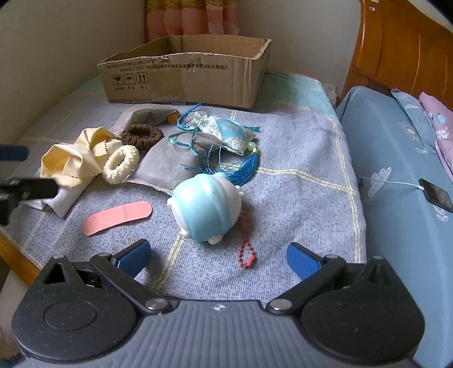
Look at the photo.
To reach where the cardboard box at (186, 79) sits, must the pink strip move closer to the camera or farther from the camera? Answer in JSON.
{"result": "farther"}
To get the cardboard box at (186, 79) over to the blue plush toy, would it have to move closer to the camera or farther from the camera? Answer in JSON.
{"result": "closer"}
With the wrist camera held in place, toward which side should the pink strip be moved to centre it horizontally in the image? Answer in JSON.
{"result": "right"}
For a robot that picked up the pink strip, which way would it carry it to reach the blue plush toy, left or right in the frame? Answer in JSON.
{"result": "right"}
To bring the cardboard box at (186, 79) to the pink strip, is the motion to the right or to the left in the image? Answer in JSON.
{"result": "left"}
